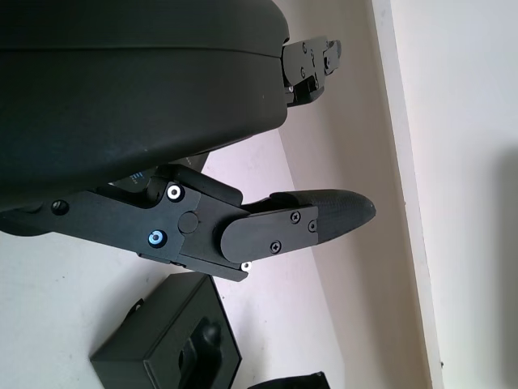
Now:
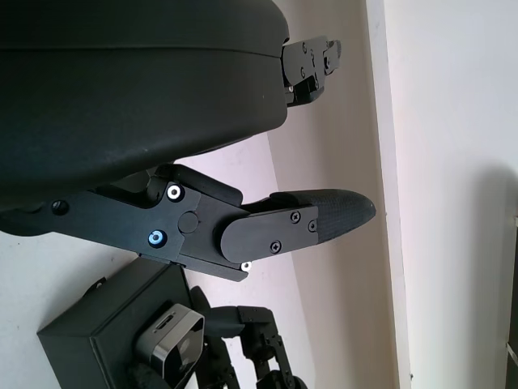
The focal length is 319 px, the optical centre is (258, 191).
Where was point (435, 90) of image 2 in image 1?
[445, 76]
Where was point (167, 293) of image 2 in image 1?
[203, 310]
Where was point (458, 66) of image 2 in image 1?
[467, 50]
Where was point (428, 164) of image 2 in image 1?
[443, 152]
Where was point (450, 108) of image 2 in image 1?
[462, 93]
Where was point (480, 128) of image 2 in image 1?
[494, 110]
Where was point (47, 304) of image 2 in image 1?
[94, 331]
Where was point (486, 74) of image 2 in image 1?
[497, 56]
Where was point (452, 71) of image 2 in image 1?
[461, 56]
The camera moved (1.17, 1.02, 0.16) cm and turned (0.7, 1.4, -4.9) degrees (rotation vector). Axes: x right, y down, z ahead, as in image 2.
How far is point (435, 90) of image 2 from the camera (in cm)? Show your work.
In image 1: (445, 76)
Lens distortion: small
Without the rotation = (445, 76) rotated by (-0.7, -1.4, 4.9) degrees = (443, 98)
Shift in x = 443 - 435 = 8 px, too small to triangulate
Estimated depth: about 41.6 cm
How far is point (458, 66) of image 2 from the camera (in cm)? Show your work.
In image 1: (467, 50)
Lens distortion: small
Without the rotation = (467, 50) rotated by (-0.7, -1.4, 4.9) degrees = (466, 74)
Shift in x = 466 - 458 = 8 px, too small to triangulate
Estimated depth: about 39.9 cm
